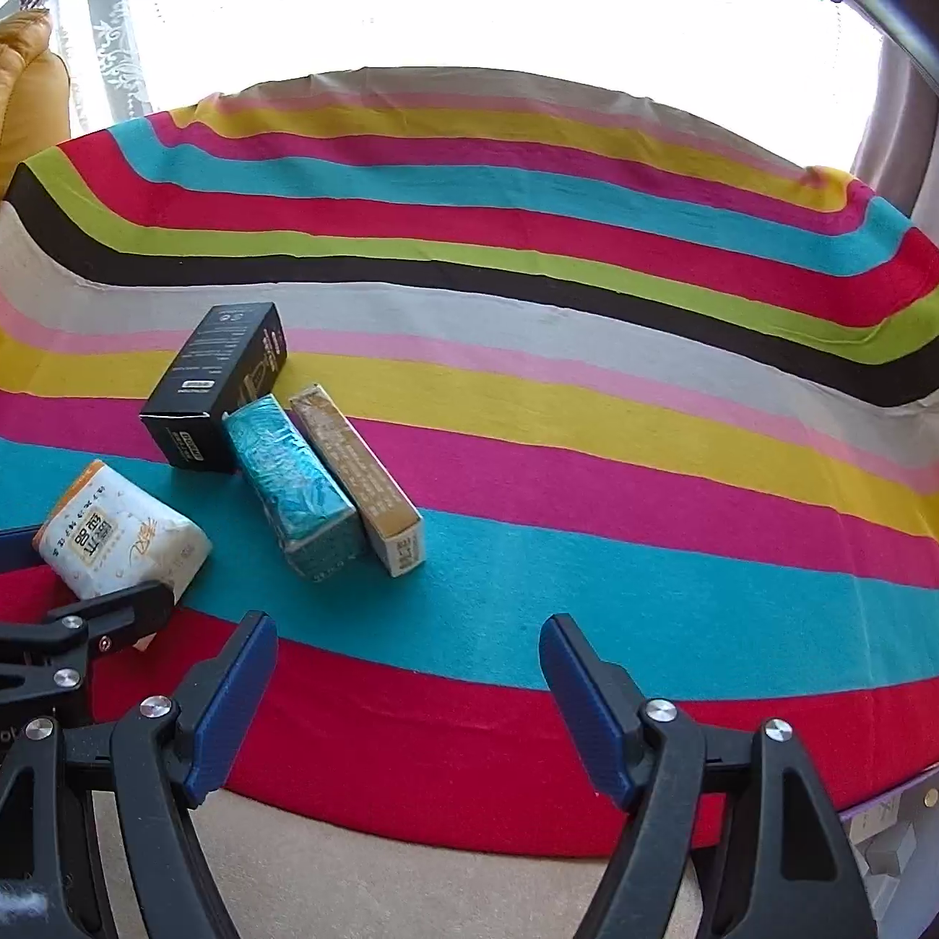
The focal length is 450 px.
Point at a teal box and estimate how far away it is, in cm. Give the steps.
Location: (315, 523)
Edges: (262, 503), (327, 470)
Apparent size = sqrt((327 - 262)^2 + (503 - 470)^2) = 73 px
Real size ≈ 2.5 cm
Depth = focal length * real size / apparent size = 450 * 2.5 / 73 = 15.4 cm
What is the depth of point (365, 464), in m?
0.154
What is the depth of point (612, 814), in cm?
11.1
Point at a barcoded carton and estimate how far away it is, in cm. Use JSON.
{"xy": [391, 519], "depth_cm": 14.2}
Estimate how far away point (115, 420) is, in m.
0.219
